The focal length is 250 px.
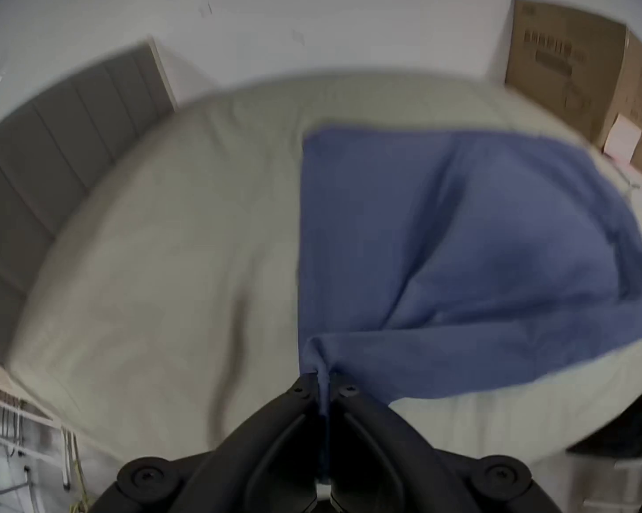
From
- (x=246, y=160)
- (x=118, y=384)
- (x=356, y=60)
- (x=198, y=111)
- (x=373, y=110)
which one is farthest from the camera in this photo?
(x=356, y=60)

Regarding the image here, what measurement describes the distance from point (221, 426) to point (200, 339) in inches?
3.00

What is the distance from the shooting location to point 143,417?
0.15 metres

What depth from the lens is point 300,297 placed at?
206mm

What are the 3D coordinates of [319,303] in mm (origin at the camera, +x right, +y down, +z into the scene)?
(-1, 38, 201)

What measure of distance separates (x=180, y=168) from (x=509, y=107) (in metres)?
0.85

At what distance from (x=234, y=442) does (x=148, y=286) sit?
0.24 m

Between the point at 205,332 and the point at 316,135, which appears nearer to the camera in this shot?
the point at 205,332

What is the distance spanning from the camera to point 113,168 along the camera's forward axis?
0.48 m

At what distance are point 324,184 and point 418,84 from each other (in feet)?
1.89

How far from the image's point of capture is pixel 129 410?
0.489 ft

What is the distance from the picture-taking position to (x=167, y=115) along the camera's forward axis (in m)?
0.69

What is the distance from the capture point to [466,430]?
0.13 metres

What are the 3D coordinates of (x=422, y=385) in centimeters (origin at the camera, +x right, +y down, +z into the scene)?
(7.1, 9.0, 15.1)

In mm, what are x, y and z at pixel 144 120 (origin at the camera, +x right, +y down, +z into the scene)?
(-620, -494, 662)

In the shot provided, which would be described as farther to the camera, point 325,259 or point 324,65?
point 324,65

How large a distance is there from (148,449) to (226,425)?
0.08m

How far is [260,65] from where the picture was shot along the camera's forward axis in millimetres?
820

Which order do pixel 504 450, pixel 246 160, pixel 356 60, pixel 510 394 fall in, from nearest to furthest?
pixel 504 450
pixel 510 394
pixel 246 160
pixel 356 60

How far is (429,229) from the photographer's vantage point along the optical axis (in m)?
0.24

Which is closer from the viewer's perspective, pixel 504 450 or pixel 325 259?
pixel 504 450

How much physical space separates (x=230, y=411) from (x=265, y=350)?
54 millimetres

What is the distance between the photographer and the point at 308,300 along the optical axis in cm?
20.3
